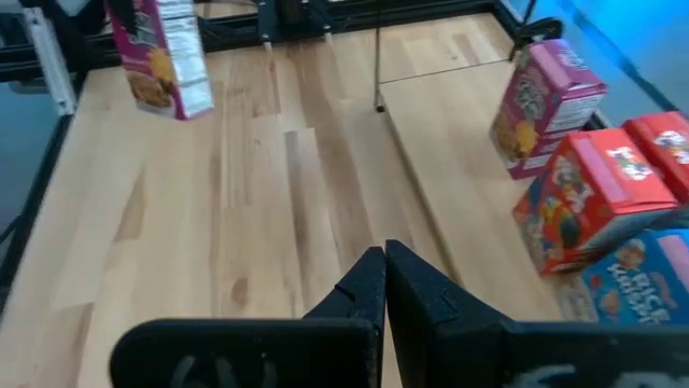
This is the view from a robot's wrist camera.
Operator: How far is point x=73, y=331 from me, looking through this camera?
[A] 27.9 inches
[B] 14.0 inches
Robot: B
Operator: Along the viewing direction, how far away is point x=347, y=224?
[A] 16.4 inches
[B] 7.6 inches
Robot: A
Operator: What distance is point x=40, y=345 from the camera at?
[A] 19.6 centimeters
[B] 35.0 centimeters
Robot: B
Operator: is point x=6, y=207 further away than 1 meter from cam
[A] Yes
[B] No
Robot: B
